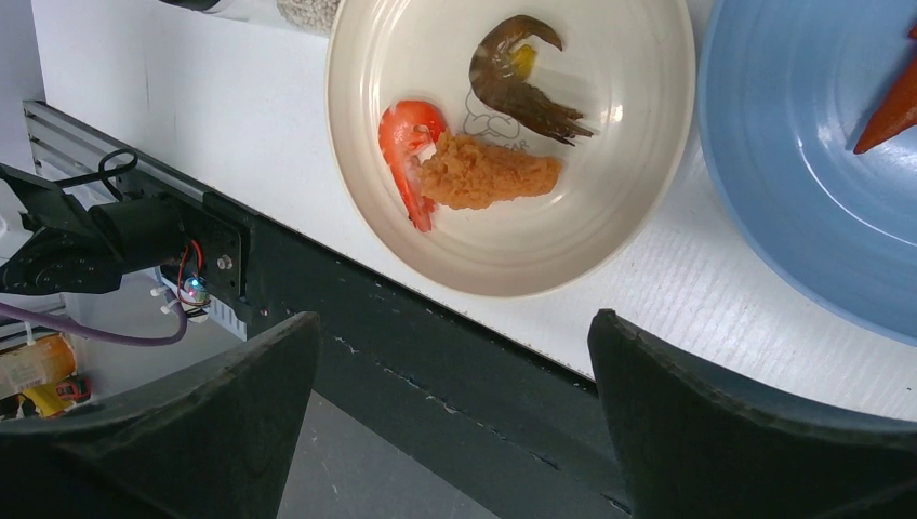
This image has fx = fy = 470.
**Swinging the camera right or left: which one points it more away from the bowl near 638,97?**
left

**With 12 o'clock as straight ahead, which is closer to the direction of the bowl near 638,97 for a viewer in front of the camera looking back at it: 3 o'clock or 9 o'clock?**
9 o'clock

